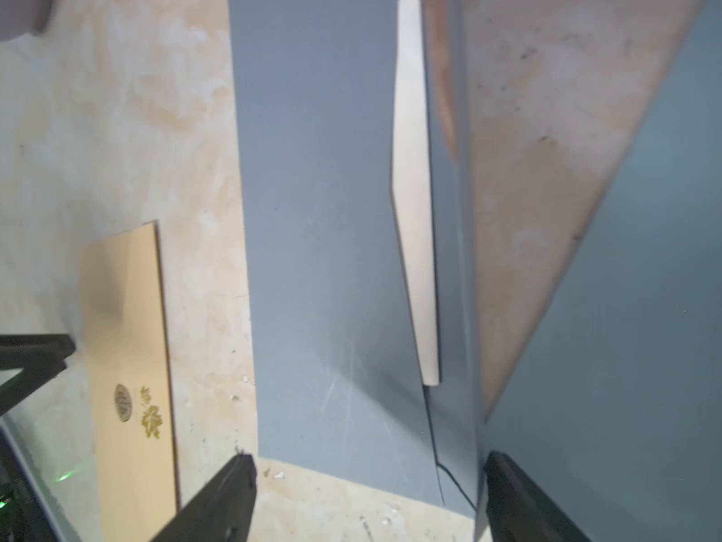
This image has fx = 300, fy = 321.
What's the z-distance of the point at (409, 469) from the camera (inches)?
Close to 4.5 inches.
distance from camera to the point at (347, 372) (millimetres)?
About 127 millimetres.
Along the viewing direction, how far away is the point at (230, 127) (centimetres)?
Roughly 15.9 centimetres.
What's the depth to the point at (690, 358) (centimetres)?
7.5 centimetres or so.
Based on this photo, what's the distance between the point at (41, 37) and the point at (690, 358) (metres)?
About 0.432 metres, straight-line.
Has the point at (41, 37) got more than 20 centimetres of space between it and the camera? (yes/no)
Yes.
